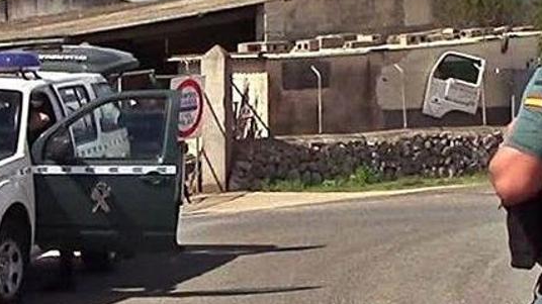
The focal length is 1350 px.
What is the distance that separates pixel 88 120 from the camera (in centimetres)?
1130

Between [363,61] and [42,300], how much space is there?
51.2ft

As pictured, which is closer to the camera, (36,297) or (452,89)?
(36,297)

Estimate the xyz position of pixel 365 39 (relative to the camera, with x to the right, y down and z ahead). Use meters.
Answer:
(2.04, -2.42, 29.36)

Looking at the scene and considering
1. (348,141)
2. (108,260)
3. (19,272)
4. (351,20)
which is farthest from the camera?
(351,20)

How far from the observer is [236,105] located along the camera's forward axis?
78.1 ft

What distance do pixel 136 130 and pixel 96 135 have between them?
1.78ft

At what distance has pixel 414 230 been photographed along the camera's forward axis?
15.9m

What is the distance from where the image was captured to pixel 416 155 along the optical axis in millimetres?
25377

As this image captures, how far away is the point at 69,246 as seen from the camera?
10635mm

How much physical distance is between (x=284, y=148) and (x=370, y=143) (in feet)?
6.38

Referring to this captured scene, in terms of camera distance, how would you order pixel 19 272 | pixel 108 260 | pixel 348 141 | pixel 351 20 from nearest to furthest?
1. pixel 19 272
2. pixel 108 260
3. pixel 348 141
4. pixel 351 20

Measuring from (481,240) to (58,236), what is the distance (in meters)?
5.77

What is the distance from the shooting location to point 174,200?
10400mm

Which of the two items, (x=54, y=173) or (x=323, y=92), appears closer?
(x=54, y=173)

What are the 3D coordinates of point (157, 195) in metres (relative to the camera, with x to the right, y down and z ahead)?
(-0.88, 0.34, 10.42)

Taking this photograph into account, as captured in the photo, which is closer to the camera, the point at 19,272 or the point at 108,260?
the point at 19,272

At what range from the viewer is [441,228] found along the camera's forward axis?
16.2m

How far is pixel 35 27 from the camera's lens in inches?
1561

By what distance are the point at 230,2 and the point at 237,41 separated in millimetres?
1572

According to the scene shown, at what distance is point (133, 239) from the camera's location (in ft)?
34.2

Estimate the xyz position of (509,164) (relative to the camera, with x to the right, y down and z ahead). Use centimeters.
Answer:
(62, 3, 353)

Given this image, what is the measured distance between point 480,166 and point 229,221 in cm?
971
